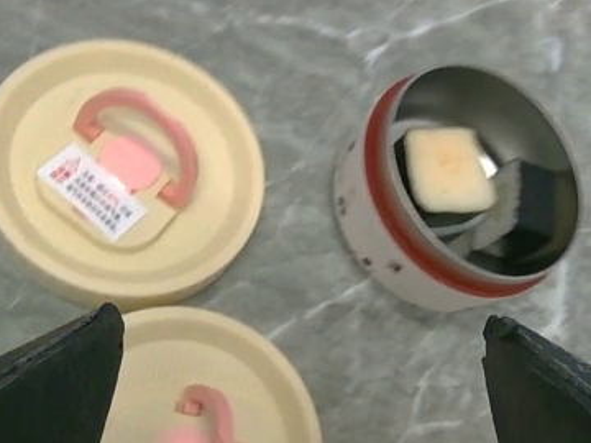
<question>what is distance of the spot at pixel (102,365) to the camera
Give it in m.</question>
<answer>0.14 m or so.</answer>
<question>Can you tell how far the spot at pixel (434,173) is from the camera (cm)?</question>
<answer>Roughly 28 cm.</answer>
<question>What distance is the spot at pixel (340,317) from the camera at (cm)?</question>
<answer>About 30 cm from the camera.</answer>
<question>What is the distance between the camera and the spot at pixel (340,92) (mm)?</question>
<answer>347 mm or so.</answer>
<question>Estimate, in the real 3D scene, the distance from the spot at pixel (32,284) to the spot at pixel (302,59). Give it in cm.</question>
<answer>Around 18 cm, point to point.</answer>
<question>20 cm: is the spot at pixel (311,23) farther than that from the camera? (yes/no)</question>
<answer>Yes</answer>
